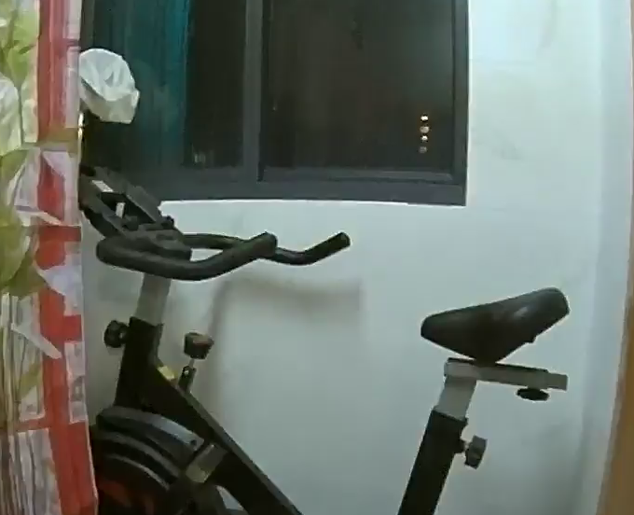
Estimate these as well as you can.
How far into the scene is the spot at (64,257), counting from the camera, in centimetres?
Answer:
Approximately 113.7 centimetres.
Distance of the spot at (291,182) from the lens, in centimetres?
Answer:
About 160.3 centimetres from the camera.
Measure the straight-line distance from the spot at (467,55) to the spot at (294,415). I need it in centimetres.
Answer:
85.6 centimetres or so.
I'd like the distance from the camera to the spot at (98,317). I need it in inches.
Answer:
The camera is 53.7 inches from the spot at (98,317).
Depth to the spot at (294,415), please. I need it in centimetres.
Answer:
Roughly 147.9 centimetres from the viewpoint.
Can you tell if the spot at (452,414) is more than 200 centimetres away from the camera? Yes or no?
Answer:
no
